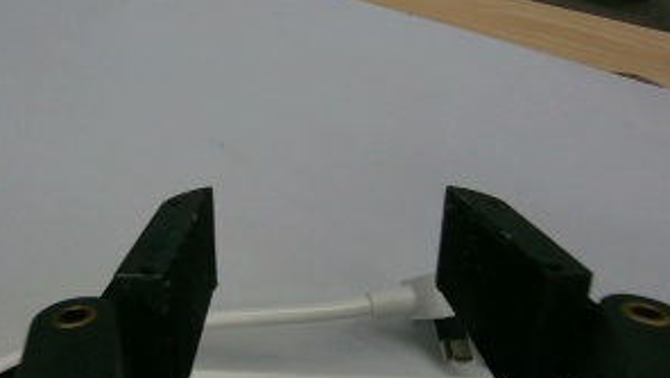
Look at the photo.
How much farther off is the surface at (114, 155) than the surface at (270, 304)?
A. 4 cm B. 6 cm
B. 6 cm

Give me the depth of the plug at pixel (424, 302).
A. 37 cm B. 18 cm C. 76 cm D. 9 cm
B. 18 cm

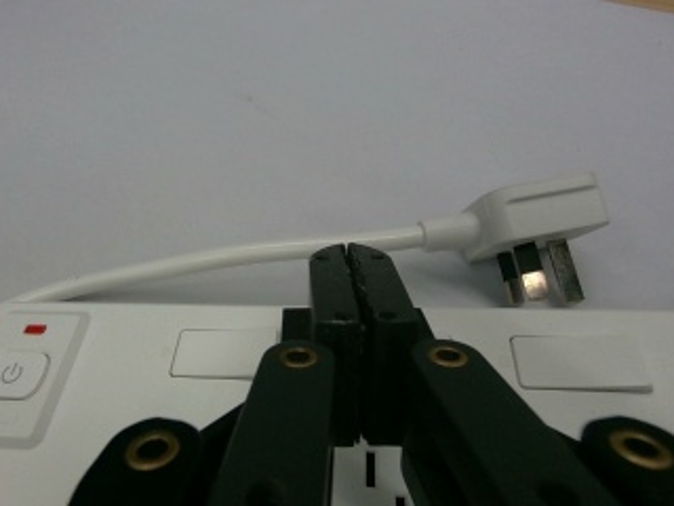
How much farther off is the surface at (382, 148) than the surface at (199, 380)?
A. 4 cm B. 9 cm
B. 9 cm

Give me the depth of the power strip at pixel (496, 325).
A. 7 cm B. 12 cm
B. 12 cm

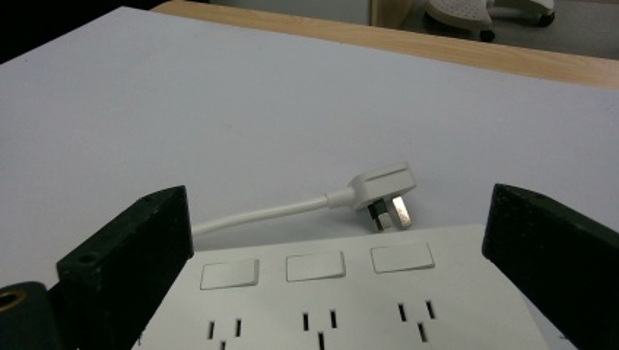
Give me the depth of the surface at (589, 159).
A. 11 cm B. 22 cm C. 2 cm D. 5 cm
B. 22 cm

